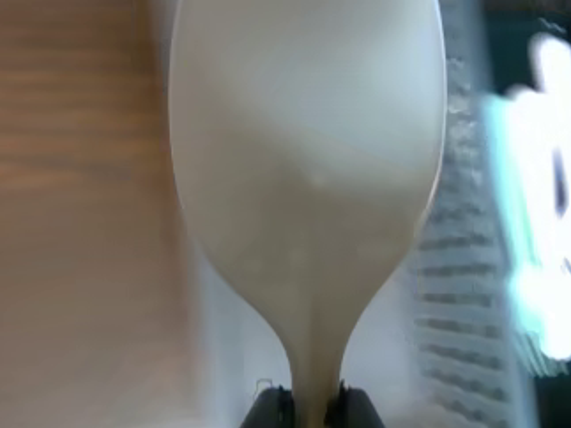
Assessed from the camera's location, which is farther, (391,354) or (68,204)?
(391,354)

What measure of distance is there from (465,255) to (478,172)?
0.125 feet

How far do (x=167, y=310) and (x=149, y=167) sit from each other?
0.244ft

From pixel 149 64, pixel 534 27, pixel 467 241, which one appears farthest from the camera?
pixel 534 27

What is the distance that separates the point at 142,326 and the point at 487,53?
0.247 meters

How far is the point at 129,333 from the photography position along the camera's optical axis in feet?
0.953

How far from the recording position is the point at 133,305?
0.959 feet

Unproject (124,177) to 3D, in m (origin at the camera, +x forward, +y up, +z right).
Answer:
(0.298, 0.019, -0.083)

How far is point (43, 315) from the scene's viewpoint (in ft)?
0.933

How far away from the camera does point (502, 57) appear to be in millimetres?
335

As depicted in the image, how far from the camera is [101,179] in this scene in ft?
0.972

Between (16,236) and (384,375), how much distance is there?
203 mm

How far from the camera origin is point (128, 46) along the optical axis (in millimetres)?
306

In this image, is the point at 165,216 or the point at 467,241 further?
the point at 165,216

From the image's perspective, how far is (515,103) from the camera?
1.084 ft

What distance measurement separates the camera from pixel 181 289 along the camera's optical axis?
0.975ft

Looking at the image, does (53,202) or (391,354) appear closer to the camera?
(53,202)

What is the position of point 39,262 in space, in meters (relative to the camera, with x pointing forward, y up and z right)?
(0.287, -0.024, -0.121)

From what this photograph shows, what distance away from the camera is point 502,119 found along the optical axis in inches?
12.88

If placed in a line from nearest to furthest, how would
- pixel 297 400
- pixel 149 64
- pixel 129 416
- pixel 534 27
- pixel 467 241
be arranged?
pixel 297 400 < pixel 467 241 < pixel 129 416 < pixel 149 64 < pixel 534 27

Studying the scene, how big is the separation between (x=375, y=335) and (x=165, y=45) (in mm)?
193

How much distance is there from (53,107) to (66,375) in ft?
0.442

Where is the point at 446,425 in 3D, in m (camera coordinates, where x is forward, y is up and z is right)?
(0.285, -0.106, 0.081)
